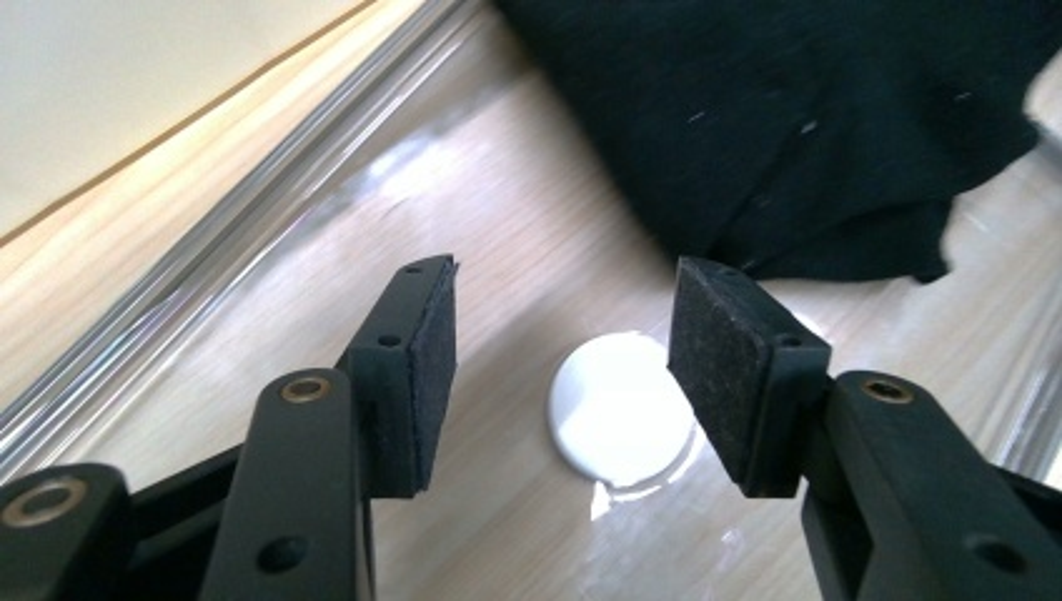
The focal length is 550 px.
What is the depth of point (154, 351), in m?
0.124
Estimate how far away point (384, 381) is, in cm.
7.2
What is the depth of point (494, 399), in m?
0.133
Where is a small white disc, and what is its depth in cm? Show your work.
Location: (622, 406)
Opposite edges: (586, 344), (653, 493)
Size in pixels = √((653 - 586)² + (493 - 344)²) = 163 px
Physical size ≈ 4.1 cm
Distance = focal length · physical size / size in pixels = 550 · 4.1 / 163 = 13.8 cm
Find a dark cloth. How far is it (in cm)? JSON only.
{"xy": [775, 123], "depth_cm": 14.0}
